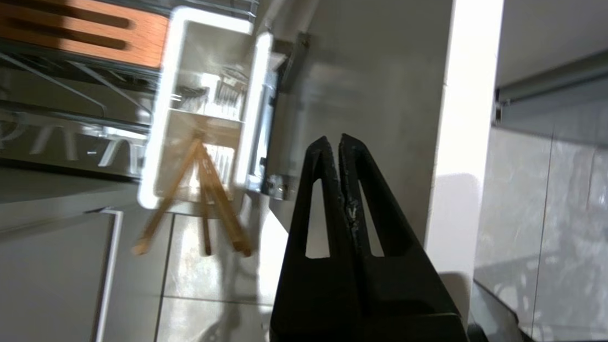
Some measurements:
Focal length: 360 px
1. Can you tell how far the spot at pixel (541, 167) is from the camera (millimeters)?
1003 mm
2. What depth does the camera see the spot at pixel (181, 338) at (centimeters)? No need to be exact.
85 cm
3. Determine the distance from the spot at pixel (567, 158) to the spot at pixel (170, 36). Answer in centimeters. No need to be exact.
114 cm
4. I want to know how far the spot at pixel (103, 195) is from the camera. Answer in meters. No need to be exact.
0.42 m
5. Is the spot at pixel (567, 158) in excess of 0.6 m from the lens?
Yes
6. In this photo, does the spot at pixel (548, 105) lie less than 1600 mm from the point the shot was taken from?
Yes
